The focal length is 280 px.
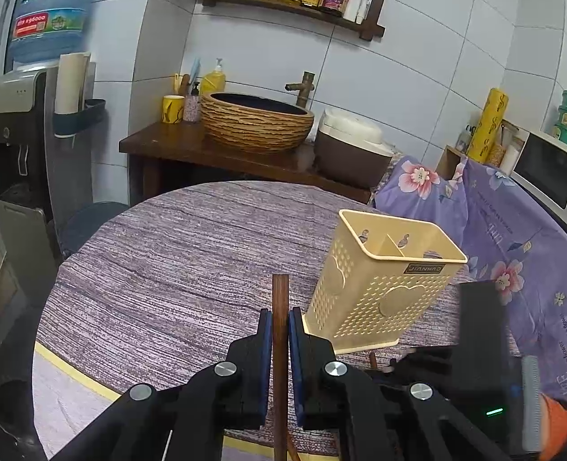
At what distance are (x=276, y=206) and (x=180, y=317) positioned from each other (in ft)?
1.072

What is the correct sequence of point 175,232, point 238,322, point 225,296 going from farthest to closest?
point 175,232
point 225,296
point 238,322

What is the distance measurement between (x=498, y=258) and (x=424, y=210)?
319 mm

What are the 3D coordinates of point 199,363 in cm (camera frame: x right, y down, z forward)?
(-8.5, 13.3, 24.6)

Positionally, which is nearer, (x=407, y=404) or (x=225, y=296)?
(x=407, y=404)

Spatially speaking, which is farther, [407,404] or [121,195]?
[121,195]

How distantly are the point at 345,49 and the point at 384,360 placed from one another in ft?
3.724

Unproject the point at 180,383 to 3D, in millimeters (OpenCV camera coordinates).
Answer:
(-100, 147, 223)

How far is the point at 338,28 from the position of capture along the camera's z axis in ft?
2.952

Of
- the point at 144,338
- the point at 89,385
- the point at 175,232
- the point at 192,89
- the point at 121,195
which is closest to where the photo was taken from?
the point at 89,385

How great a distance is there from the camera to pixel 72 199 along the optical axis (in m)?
0.736

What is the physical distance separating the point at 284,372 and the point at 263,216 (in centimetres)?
41.5

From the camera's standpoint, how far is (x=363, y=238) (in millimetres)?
284

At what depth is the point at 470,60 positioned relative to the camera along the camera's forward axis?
2.939 feet

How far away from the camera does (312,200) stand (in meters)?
0.622

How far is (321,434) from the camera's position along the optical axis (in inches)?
8.29

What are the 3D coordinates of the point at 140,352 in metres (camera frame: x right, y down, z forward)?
(-0.148, 0.124, 0.236)

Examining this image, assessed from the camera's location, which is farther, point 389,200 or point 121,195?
point 121,195

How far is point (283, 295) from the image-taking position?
12.4 centimetres

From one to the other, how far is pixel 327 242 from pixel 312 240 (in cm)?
2.8

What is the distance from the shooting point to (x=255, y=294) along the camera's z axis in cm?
34.7

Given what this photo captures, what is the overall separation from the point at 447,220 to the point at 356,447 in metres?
0.930

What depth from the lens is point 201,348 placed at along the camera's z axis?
26.3 cm
